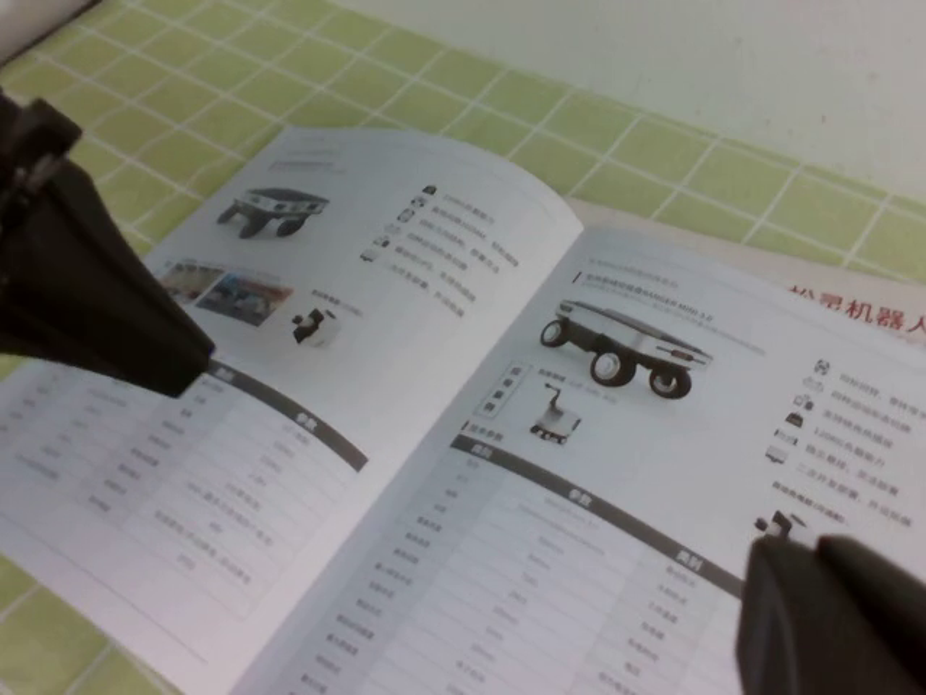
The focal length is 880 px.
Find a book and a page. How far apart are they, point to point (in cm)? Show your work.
Book: at (489, 440), depth ~ 38.0 cm
Page: at (355, 271), depth ~ 43.6 cm
Gap across the image ~ 10.3 cm
Depth gap = 43.6 - 38.0 = 5.6 cm
Distance = sqrt(gap across the image**2 + depth gap**2) = sqrt(10.3**2 + 5.6**2) = 11.7 cm
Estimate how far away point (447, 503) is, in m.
0.36
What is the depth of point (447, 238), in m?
0.44
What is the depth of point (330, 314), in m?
0.42
